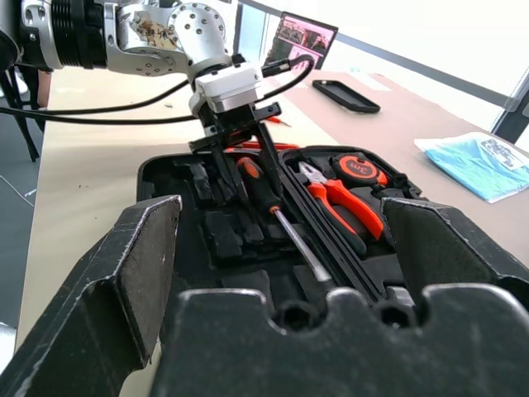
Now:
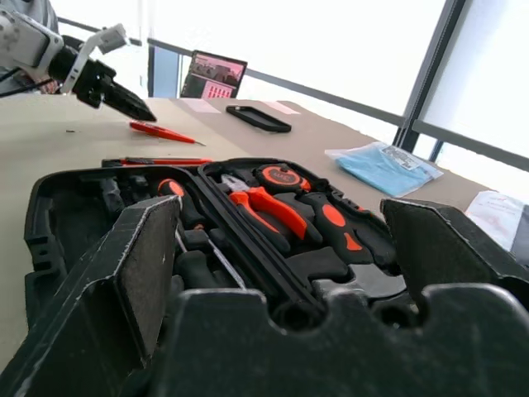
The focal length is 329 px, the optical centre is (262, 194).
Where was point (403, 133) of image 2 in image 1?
[510, 118]
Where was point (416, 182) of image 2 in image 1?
[516, 184]
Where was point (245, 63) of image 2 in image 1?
[336, 28]
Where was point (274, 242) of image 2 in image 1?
[350, 246]
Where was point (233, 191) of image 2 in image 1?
[311, 182]
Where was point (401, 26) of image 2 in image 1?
out of view
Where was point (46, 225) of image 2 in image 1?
hidden
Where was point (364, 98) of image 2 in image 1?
[469, 74]
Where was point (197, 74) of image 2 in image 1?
[283, 38]
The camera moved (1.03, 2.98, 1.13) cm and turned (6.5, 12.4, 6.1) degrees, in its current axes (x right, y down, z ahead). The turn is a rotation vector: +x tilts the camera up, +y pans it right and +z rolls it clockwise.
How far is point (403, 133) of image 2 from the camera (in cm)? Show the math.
Same point in image 1: (510, 118)
Lens distortion: small
Corrected for the turn = (510, 118) rotated by (-6.5, -12.4, -6.1) degrees = (403, 144)
Disparity in y = 144 - 133 = 11 px
Pixels from centre = 144 - 194 = -50 px
Depth = (focal length · move down - pixels from centre · move ahead) / disparity = (329 · 2.98 - (-50) · 1.13) / 11 = (980.42 - (-56.5)) / 11 = 1036.92 / 11 = 94.3 cm
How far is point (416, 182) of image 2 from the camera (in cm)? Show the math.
Same point in image 1: (516, 184)
Lens distortion: small
Corrected for the turn = (516, 184) rotated by (-6.5, -12.4, -6.1) degrees = (417, 200)
Disparity in y = 200 - 182 = 18 px
Pixels from centre = 200 - 194 = 6 px
Depth = (focal length · move down - pixels from centre · move ahead) / disparity = (329 · 2.98 - 6 · 1.13) / 18 = (980.42 - 6.78) / 18 = 973.64 / 18 = 54.1 cm
